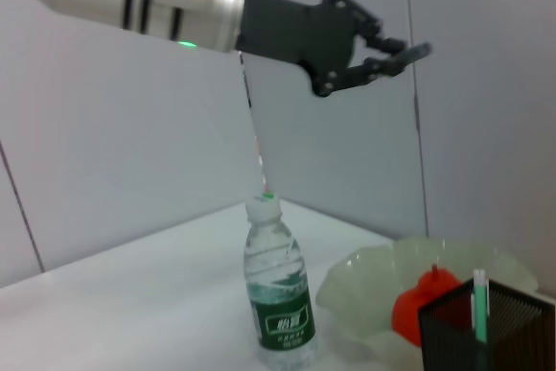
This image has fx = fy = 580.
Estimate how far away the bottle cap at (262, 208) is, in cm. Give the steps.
Real size ≈ 3.0 cm
Endpoints: (247, 212), (279, 204)
Apparent size = √((279 − 247)² + (212 − 204)²) = 33 px
Distance from the camera = focal length × real size / apparent size = 580 × 3.0 / 33 = 52.7 cm
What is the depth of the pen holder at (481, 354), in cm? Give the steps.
Real size ≈ 9.5 cm
Endpoints: (423, 354), (554, 354)
Apparent size = 554 − 423 = 131 px
Distance from the camera = focal length × real size / apparent size = 580 × 9.5 / 131 = 42.1 cm
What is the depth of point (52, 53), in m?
0.852
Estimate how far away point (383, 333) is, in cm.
56.5
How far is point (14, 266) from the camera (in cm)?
87.9
